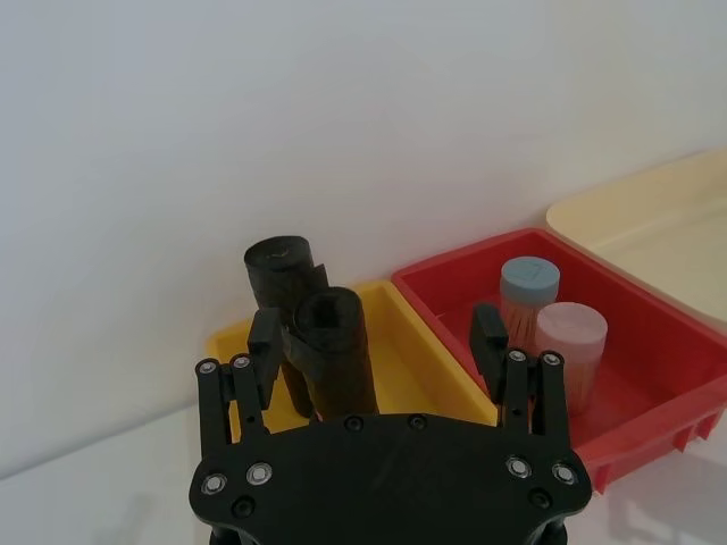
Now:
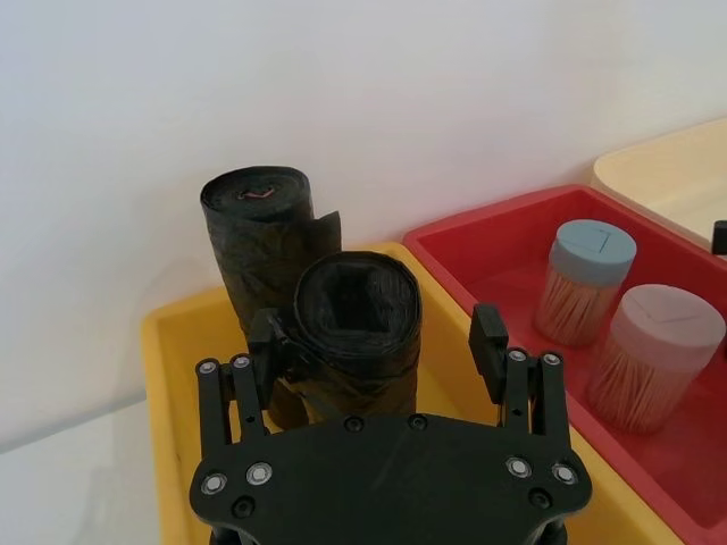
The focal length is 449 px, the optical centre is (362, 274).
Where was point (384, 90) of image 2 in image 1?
[366, 175]
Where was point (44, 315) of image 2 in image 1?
[144, 338]
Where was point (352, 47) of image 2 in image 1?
[340, 151]
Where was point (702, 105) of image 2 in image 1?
[642, 156]
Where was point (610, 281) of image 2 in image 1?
[540, 301]
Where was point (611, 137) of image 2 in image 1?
[561, 188]
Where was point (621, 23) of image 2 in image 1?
[549, 108]
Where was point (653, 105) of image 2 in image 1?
[595, 160]
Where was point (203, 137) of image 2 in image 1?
[245, 218]
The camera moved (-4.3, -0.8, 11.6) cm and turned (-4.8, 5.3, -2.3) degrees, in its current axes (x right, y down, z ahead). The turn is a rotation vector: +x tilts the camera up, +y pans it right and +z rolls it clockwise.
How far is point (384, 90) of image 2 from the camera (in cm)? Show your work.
In image 1: (366, 175)
Lens distortion: small
Corrected for the turn = (366, 175) rotated by (4.8, -5.3, 2.3) degrees = (329, 134)
Parallax in x = 329 - 384 = -55 px
Pixels from centre = 329 - 362 = -33 px
Depth = (focal length * move right - pixels from centre * move ahead) / parallax = (449 * (-4.3) - (-33) * 11.6) / (-55) = (-1930.7 - (-382.8)) / (-55) = -1547.9 / (-55) = 28.1 cm
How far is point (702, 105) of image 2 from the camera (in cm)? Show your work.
In image 1: (642, 156)
Lens distortion: small
Corrected for the turn = (642, 156) rotated by (4.8, -5.3, 2.3) degrees = (598, 132)
Parallax in x = 598 - 702 = -104 px
Pixels from centre = 598 - 362 = 236 px
Depth = (focal length * move right - pixels from centre * move ahead) / parallax = (449 * (-4.3) - 236 * 11.6) / (-104) = (-1930.7 - 2737.6) / (-104) = -4668.3 / (-104) = 44.9 cm
